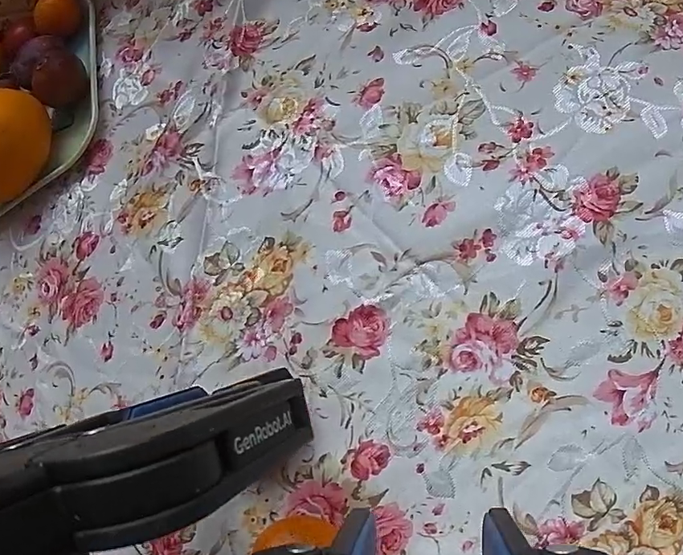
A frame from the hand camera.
Now determine: point <322, 213> or point <231, 426>, which is farther from the camera?
point <322, 213>
I'd like the distance from the camera to point <291, 26>. (in centimeters)
30.9 centimetres
Give me the depth of point <179, 18>. (in centimeters)
32.6 centimetres
At what distance from the camera does point <389, 214> appear (centimeters)?
26.2 centimetres
